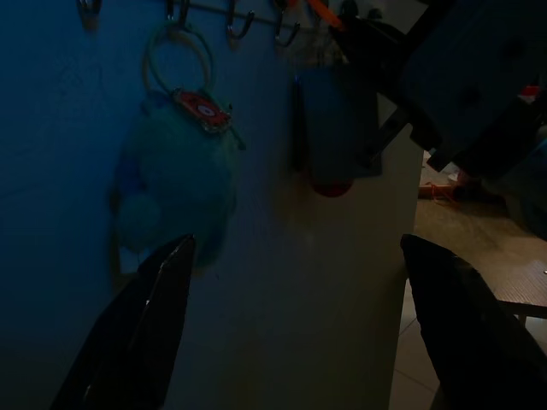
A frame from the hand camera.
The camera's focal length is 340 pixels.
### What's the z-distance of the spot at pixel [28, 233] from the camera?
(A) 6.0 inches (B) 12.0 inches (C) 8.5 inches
A

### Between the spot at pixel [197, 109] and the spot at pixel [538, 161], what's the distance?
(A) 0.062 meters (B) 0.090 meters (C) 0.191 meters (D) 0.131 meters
C

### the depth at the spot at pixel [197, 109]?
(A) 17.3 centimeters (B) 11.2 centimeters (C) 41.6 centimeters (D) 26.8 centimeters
A

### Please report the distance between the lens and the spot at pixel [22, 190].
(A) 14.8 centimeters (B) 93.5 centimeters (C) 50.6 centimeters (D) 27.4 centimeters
A

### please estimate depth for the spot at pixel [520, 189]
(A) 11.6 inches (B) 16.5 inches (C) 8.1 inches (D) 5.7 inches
C

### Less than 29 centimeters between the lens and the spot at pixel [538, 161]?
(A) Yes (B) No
A

